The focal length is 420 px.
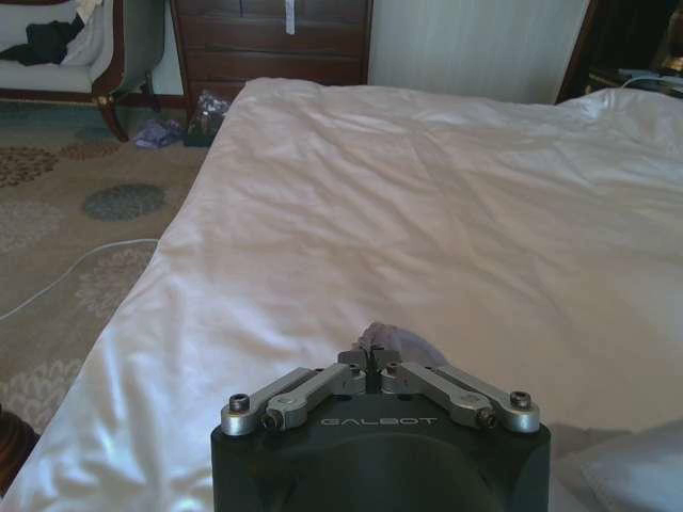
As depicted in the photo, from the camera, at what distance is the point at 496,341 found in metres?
0.444

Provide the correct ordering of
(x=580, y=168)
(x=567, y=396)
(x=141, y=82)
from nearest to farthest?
(x=567, y=396), (x=580, y=168), (x=141, y=82)

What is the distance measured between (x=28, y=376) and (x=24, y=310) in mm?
296

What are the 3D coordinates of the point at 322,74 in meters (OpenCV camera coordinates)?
(-0.134, -1.182, 2.652)

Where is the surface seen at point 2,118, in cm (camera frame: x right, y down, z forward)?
(-218.3, -90.7, 266.5)

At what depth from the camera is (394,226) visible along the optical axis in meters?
0.624

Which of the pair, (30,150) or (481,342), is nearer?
(481,342)

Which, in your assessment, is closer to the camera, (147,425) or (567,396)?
(147,425)

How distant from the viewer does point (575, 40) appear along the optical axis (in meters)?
3.081

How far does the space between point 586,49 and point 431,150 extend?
2.906 m

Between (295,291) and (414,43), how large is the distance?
3.081 m

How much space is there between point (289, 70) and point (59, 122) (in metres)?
1.531

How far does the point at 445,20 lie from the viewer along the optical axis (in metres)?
2.968

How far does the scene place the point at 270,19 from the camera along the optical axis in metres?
2.456

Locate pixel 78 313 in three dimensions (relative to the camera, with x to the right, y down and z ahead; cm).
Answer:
(-84.4, 16.7, 132.5)

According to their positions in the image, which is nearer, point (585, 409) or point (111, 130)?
point (585, 409)

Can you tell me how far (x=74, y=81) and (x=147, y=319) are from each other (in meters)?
2.516

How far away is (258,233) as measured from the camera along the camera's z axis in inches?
22.90

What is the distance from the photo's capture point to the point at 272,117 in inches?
40.00

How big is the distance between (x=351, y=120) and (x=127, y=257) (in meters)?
1.043

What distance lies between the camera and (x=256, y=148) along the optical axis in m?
0.856

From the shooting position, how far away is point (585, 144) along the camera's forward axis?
3.411 feet

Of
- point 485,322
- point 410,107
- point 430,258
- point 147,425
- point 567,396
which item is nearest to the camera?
point 147,425
